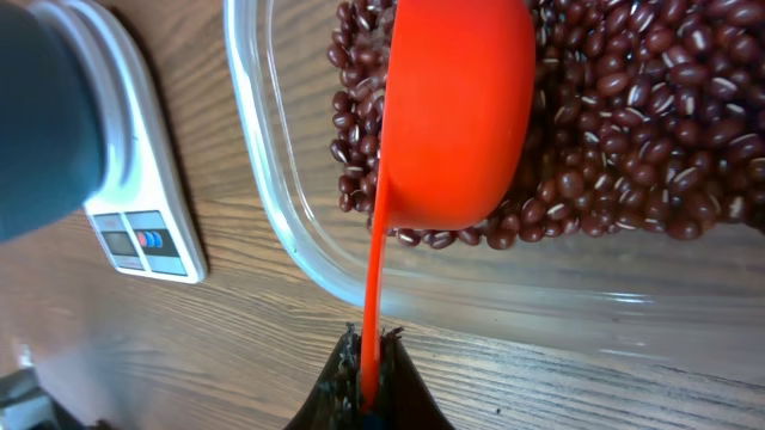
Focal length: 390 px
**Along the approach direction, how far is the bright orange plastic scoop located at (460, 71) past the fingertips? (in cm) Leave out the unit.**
2.2

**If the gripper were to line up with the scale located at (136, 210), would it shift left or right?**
left

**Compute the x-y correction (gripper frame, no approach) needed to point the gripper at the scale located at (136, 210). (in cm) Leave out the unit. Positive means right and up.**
[-19.1, -5.2]

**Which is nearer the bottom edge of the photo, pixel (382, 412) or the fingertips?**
pixel (382, 412)

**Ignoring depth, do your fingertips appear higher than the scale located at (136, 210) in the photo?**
no

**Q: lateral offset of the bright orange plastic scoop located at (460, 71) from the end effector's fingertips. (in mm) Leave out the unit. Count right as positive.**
+19

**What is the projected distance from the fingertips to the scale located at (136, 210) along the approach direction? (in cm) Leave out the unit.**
20.1

